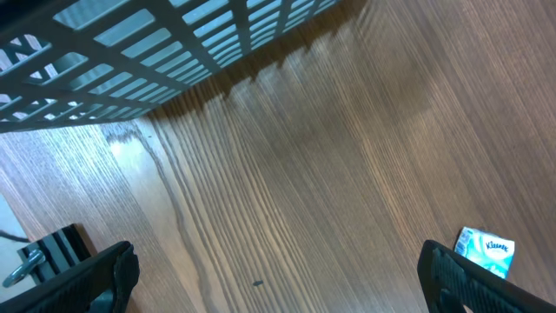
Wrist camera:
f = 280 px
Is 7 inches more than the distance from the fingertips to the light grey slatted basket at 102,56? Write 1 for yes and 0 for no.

1

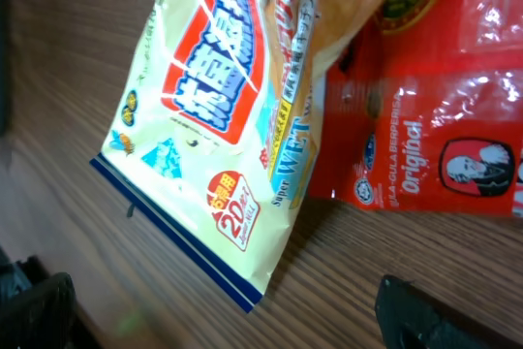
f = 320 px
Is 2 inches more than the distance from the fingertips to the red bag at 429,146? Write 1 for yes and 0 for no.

0

